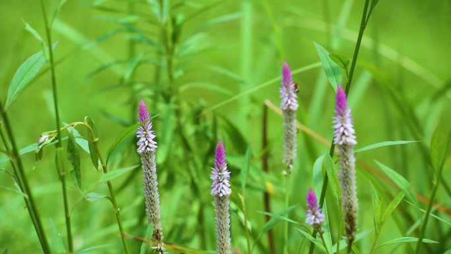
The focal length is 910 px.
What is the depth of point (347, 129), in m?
0.768
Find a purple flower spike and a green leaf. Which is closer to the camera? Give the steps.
Purple flower spike: pixel (346, 162), depth ≈ 76.7 cm
Green leaf: pixel (382, 145), depth ≈ 86.7 cm
Depths: 76.7 < 86.7
Closer: purple flower spike
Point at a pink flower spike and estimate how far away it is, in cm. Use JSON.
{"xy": [220, 173], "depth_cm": 82.0}
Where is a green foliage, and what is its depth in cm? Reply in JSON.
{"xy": [329, 66], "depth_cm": 88.2}
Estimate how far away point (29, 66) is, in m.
0.894
